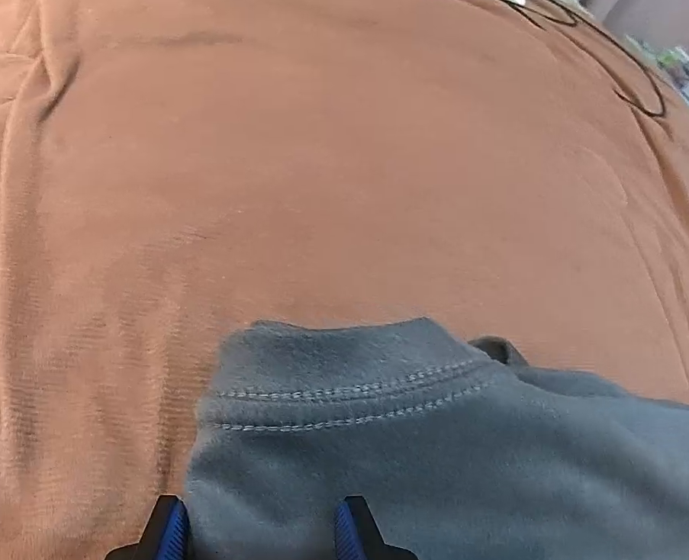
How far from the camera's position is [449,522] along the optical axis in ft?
0.38

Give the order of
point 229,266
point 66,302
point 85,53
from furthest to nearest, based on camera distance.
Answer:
point 85,53 > point 229,266 > point 66,302

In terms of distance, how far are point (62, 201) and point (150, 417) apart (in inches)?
3.58

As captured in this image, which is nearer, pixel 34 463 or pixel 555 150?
pixel 34 463

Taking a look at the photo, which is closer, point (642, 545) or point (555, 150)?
point (642, 545)

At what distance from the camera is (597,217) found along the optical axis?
0.26 metres

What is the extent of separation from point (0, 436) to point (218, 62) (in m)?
0.20

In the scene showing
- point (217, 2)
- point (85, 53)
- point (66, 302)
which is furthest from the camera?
point (217, 2)

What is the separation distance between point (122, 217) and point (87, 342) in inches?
2.00

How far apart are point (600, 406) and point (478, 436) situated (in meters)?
0.07

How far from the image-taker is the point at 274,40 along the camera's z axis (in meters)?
0.24

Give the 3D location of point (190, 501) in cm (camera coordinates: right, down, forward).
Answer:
(-3.7, 5.3, 10.0)

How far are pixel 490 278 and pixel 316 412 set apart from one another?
0.11m

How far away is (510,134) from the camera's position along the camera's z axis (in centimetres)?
26.4

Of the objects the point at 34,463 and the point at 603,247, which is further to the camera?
the point at 603,247

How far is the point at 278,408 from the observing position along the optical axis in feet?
0.36

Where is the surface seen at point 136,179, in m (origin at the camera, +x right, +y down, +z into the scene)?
(-0.075, -0.041, 0.162)

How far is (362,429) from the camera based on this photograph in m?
0.11

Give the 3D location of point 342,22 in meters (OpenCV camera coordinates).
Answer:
(0.007, -0.164, 0.266)

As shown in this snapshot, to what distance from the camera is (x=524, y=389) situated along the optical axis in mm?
134

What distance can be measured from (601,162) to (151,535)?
35.1cm

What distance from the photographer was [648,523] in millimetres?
138

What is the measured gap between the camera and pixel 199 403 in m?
0.11
